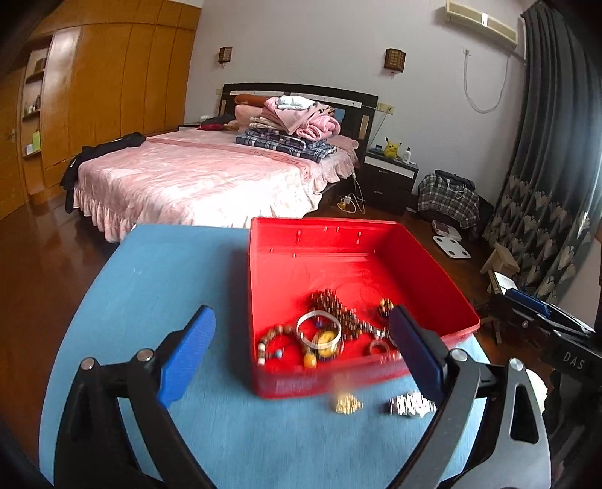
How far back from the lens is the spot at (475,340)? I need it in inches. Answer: The camera is 10.0 in from the spot at (475,340).
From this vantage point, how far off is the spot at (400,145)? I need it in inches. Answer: It's 70.1 in away.
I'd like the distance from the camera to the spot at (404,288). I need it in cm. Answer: I'd say 33.4 cm.
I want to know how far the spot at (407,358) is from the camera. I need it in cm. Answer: It's 8.5 cm away.
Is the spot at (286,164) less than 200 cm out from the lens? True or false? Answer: true
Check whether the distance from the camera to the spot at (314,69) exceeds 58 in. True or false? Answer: true
